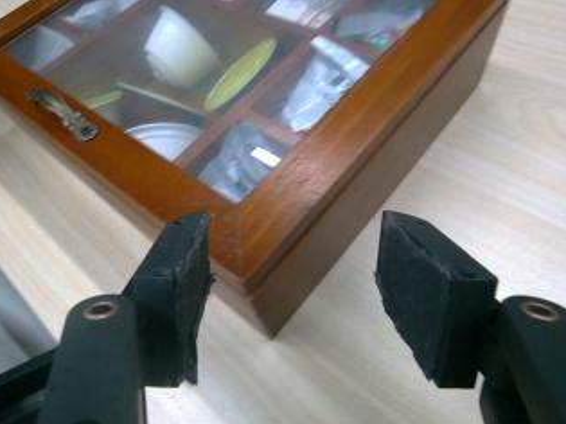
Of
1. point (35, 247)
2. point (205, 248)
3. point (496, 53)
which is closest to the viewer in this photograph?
point (205, 248)

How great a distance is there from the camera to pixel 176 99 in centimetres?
19.2

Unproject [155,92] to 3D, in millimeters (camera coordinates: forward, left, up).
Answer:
(198, 66, 62)

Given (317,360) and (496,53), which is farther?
(496,53)

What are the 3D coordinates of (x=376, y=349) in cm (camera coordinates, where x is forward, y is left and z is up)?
(16.6, -3.9, -5.8)

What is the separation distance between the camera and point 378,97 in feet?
0.515

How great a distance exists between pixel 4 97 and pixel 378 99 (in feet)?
0.622

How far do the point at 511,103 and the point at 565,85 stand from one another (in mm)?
32

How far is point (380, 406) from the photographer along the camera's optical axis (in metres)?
0.154

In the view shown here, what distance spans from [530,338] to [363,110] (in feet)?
0.372

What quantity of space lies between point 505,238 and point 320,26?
139 millimetres

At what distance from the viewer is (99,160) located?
0.524ft

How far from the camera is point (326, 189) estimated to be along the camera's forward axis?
13.8 cm

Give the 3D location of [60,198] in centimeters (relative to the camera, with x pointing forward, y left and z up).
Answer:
(23.4, 13.8, 0.8)

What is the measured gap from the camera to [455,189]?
7.99 inches

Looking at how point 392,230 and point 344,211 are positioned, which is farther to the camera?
point 344,211

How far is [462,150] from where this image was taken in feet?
0.707

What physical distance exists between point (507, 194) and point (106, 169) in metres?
0.187

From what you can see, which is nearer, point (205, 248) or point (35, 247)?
point (205, 248)

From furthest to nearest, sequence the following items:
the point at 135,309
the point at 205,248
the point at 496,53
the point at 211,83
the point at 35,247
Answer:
the point at 496,53 > the point at 35,247 > the point at 211,83 > the point at 205,248 > the point at 135,309

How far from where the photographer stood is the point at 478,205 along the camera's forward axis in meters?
0.196

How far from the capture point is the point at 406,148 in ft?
0.604
